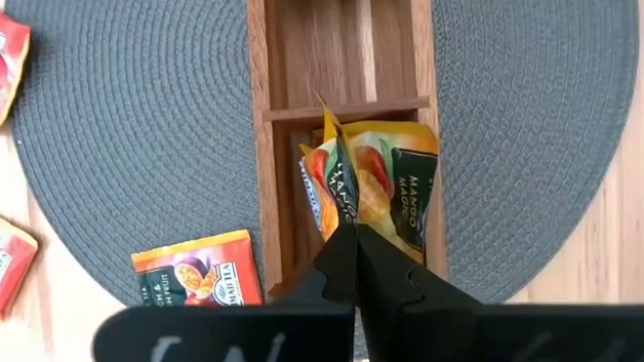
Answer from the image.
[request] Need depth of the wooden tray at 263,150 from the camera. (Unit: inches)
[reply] About 5.8 inches from the camera.
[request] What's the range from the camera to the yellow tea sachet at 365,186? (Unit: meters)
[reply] 0.128 meters or so.
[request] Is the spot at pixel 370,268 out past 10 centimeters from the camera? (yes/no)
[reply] no
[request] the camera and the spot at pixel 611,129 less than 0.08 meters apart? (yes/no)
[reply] no
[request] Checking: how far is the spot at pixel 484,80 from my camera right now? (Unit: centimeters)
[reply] 18.1 centimeters.
